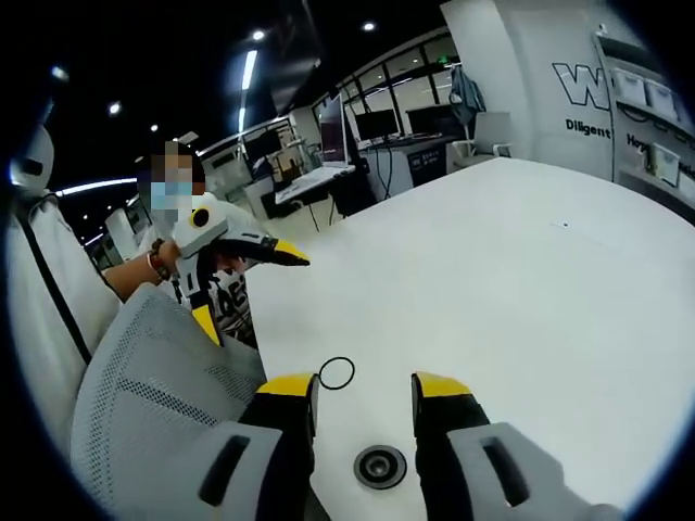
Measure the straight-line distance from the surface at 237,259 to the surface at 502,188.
0.686 m
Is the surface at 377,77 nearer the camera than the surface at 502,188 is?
no
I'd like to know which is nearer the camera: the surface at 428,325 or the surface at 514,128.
the surface at 428,325
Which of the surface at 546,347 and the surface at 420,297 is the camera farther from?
the surface at 420,297
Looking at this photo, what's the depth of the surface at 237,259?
0.297 m
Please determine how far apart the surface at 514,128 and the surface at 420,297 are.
2.295 m
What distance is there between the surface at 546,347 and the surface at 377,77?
4.957 m
